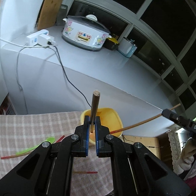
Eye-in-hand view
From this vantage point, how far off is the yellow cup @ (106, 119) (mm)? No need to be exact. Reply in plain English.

That's 370 mm.

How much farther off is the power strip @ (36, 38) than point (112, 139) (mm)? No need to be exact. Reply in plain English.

Close to 181 mm.

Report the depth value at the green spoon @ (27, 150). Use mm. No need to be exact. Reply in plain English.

215 mm.

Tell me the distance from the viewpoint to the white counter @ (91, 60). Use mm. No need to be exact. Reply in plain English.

The camera is 403 mm from the white counter @ (91, 60).

